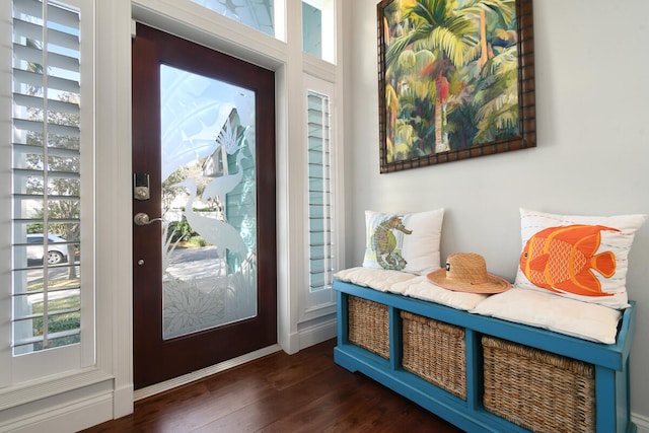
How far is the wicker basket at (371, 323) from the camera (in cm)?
167.0
